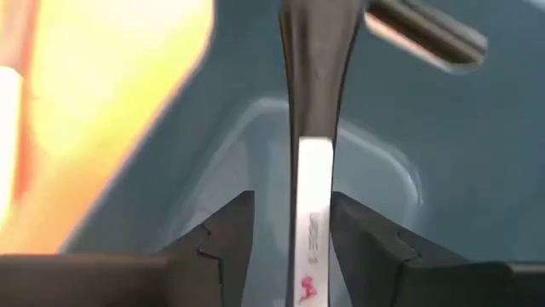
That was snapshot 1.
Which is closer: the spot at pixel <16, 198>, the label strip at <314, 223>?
the label strip at <314, 223>
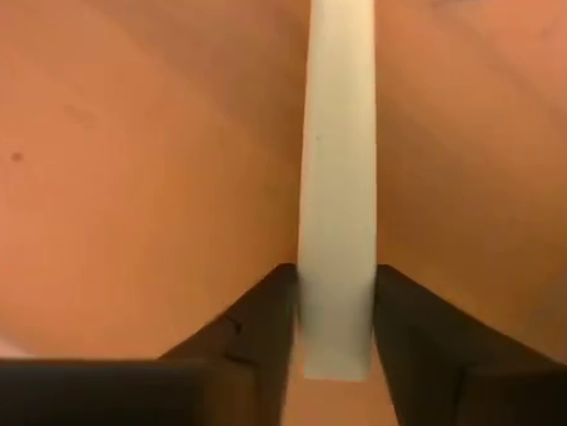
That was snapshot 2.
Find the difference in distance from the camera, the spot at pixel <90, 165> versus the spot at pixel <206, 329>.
1.6 inches
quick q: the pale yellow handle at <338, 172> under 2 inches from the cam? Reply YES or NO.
NO
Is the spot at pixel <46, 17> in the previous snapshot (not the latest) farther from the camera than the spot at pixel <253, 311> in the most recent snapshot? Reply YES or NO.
YES
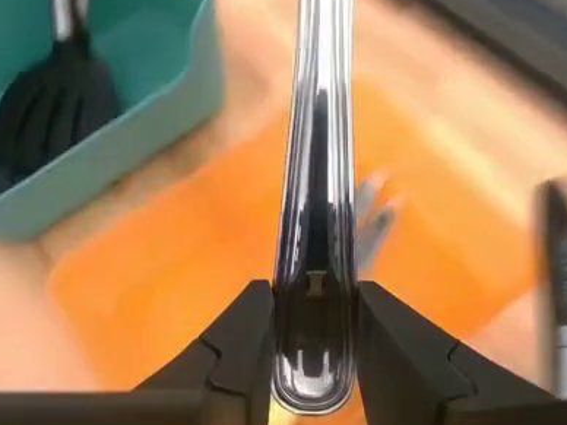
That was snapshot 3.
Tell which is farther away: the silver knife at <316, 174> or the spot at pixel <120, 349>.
the spot at pixel <120, 349>
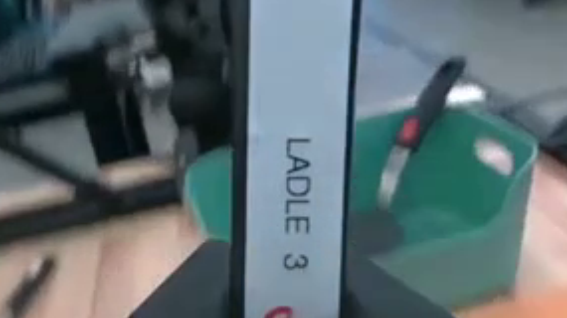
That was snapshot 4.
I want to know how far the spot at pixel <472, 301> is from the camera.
21.0 inches
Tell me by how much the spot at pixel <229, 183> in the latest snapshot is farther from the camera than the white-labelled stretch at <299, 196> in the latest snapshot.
21.7 inches
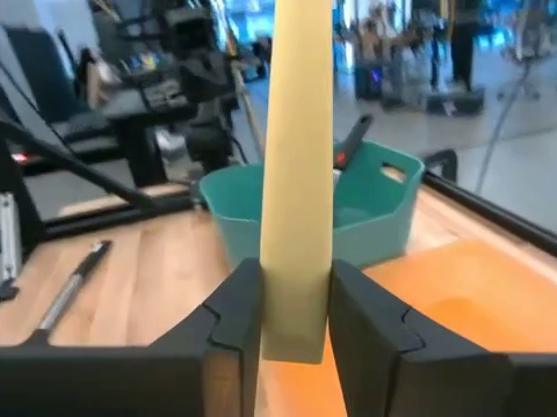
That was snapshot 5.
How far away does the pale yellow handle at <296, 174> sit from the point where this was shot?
3.9 inches
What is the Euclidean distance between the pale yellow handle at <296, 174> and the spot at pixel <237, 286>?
1.3 inches
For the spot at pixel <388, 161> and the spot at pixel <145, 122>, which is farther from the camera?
the spot at pixel <145, 122>
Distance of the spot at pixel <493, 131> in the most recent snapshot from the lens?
126.4 inches
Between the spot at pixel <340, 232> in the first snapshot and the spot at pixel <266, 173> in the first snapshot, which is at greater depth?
the spot at pixel <266, 173> in the first snapshot
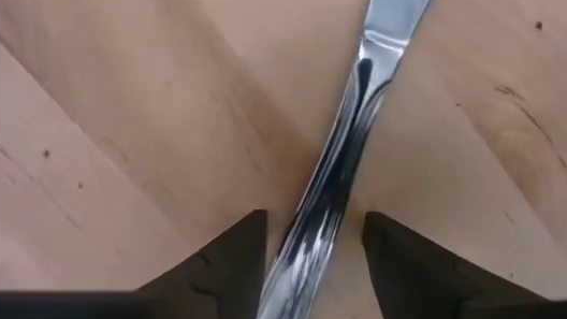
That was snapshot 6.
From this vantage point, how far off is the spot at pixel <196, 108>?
4.2 inches
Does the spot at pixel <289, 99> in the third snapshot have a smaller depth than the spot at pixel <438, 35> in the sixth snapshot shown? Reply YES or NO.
NO
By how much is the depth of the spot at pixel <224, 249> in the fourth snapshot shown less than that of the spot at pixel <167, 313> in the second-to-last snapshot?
14.3 inches
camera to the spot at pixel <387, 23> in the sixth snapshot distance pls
3.8 inches
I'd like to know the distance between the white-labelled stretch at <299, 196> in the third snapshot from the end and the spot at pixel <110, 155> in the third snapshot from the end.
47.8 inches
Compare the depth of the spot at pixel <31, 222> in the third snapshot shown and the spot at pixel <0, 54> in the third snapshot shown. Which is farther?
the spot at pixel <0, 54> in the third snapshot shown
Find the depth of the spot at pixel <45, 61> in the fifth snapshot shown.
163.6 inches
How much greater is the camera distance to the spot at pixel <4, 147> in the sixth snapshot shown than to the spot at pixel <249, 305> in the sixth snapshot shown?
1.3 inches
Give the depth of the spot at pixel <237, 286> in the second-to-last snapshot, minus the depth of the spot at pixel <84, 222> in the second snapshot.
-1.1 inches
